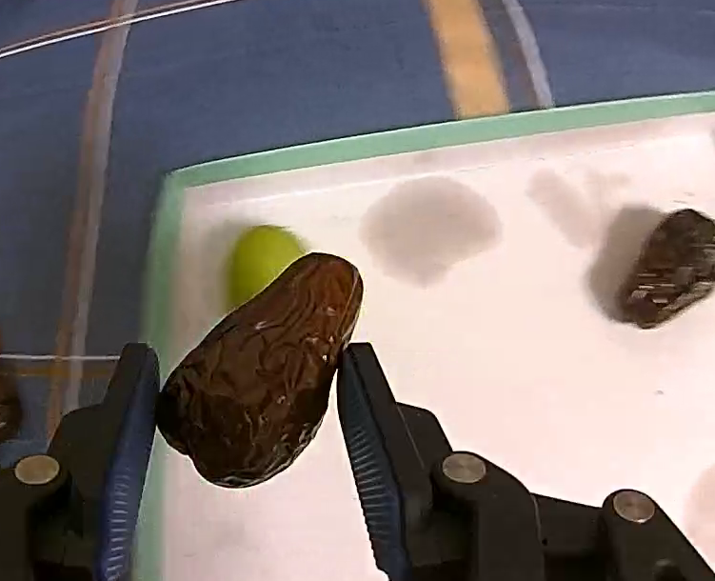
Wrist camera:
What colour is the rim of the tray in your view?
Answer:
Light green
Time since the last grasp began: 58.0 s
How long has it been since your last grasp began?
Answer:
It has been 58.0 seconds since my last grasp began.
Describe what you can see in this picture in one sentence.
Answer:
Black gripper fingers hold a wrinkled brown date above a white tray with a green rim, which has a round green object and another dark wrinkled item in it, all on a blue cloth with stripes.
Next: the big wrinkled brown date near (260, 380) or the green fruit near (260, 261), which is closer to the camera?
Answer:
the big wrinkled brown date
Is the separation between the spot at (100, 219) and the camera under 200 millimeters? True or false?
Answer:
false
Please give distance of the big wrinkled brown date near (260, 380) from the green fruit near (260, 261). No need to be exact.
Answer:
115 millimeters
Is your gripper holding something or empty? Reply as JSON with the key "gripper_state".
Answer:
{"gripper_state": "holding something"}
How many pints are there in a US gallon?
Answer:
8 pints
